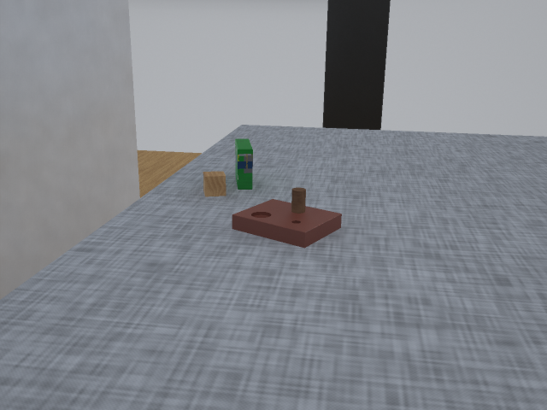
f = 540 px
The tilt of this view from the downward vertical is 73°.
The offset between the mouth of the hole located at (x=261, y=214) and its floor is 0.004 m.
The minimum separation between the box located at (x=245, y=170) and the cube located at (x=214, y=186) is 0.021 m.
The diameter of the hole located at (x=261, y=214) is 0.024 m.
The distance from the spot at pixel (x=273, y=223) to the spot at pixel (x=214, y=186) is 0.185 m.
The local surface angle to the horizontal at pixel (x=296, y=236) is 90°.
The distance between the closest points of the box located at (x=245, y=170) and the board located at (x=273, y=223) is 0.112 m.
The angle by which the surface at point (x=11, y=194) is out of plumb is 0°.
